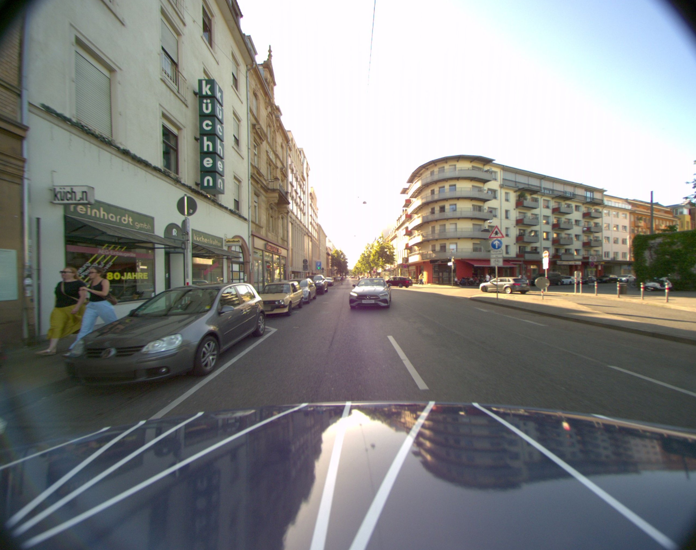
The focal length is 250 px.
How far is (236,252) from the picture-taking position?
15.3 metres

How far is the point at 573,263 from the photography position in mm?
46521

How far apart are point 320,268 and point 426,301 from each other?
36.4 metres

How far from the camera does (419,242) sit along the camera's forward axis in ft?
134

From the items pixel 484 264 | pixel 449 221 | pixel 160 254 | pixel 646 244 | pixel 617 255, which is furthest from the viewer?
pixel 617 255

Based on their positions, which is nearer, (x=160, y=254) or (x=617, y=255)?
(x=160, y=254)

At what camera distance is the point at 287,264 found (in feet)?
88.7

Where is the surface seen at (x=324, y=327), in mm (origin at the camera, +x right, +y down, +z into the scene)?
(-760, 1724, 8062)

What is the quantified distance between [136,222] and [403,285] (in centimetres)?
2657

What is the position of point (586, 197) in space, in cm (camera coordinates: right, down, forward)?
(4654, -1505, 4805)

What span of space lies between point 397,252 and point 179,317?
59.5 m

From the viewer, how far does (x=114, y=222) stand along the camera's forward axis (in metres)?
7.23

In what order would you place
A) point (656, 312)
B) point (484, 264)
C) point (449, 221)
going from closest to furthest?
1. point (656, 312)
2. point (484, 264)
3. point (449, 221)

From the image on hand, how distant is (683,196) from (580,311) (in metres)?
24.4

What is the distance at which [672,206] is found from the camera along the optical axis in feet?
221

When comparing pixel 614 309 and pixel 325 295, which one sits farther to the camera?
pixel 325 295

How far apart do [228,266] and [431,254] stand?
95.8 feet

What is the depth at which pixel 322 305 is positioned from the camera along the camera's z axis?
1403 centimetres

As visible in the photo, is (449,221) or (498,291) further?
(449,221)

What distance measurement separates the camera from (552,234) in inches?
1721

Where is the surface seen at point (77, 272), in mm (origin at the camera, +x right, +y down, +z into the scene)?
(-6733, -68, 6165)

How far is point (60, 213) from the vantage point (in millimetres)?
5858

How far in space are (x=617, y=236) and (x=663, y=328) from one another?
68.7 m
